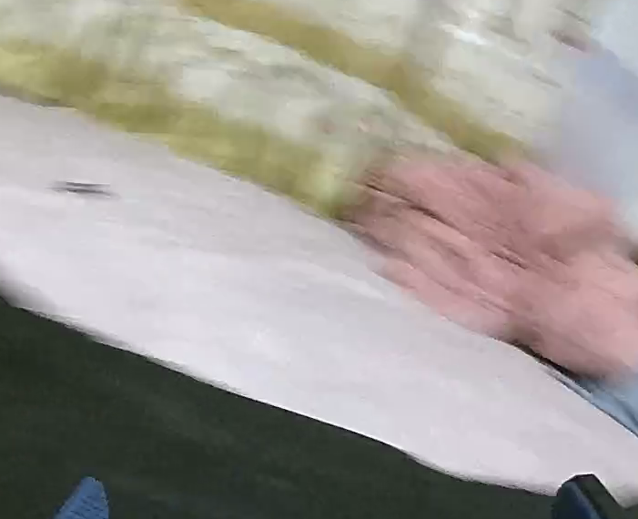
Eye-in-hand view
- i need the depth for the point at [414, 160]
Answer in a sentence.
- The camera is separated from the point at [414, 160] by 53.1 inches.
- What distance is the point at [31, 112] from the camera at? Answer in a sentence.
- Looking through the camera, the point at [31, 112] is about 38.9 inches away.
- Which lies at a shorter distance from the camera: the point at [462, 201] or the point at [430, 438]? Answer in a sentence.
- Of the point at [462, 201] and the point at [430, 438], the one in front from the camera's view is the point at [430, 438].
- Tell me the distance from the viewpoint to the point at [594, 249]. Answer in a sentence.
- From the lens, the point at [594, 249] is about 42.8 inches away.
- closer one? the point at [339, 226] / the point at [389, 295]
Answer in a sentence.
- Of the two, the point at [339, 226] and the point at [389, 295], the one nearest the camera is the point at [389, 295].
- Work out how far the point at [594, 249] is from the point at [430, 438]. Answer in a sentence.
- The Euclidean distance from the point at [594, 249] to the point at [430, 438] measures 31.2 inches.
